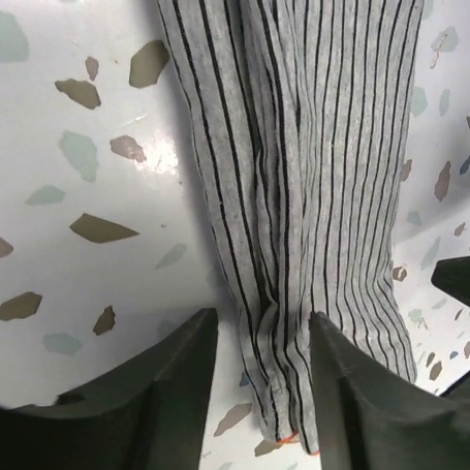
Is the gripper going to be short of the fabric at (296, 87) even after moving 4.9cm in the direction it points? no
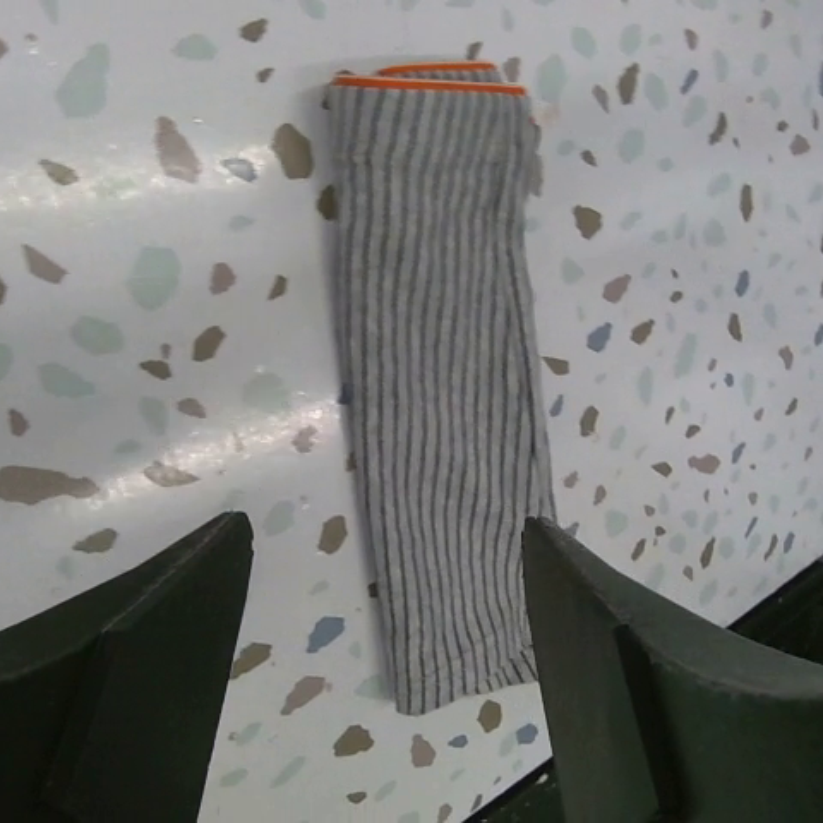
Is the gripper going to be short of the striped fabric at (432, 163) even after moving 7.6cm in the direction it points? yes
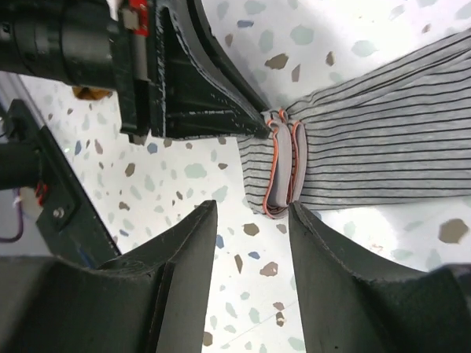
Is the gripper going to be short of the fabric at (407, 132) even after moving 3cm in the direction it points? yes
